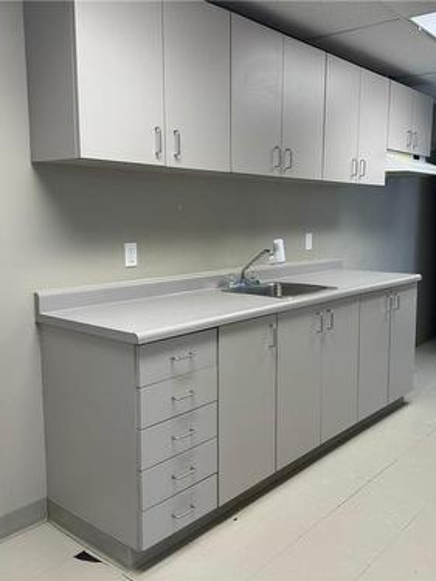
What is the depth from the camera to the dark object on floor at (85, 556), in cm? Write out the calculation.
Edges: (75, 554), (101, 561)
True size parallel to the image plane ~ 10.1 cm
Size in the image = sqrt((101 - 75)**2 + (561 - 554)**2) = 27 px
Focal length ~ 540 px
Distance = focal length * true size / size in the image = 540 * 10.1 / 27 = 202.0 cm
